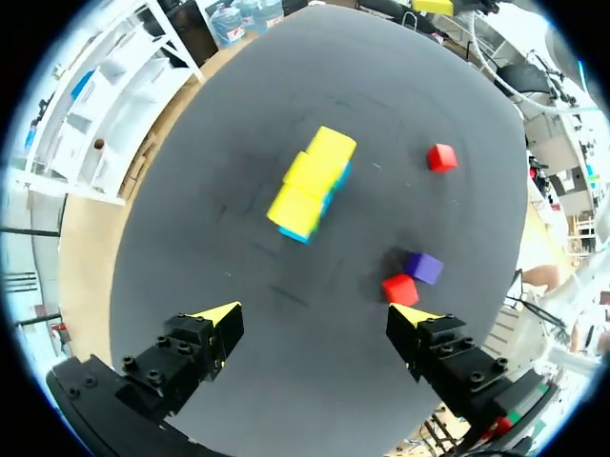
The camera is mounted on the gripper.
How far away does the spot at pixel column 216, row 79 sit from the point where this was shot?

10.0 inches

I'd like the distance from the camera to the spot at pixel column 167, row 106.

39.8 inches

How far into the scene is the spot at pixel column 270, row 204, counting from the camera?

9.5 inches

Could you check which is nearer to the camera, the spot at pixel column 312, row 207 or the spot at pixel column 317, row 282?

the spot at pixel column 312, row 207

Give me the depth of the spot at pixel column 179, row 129.

9.7 inches

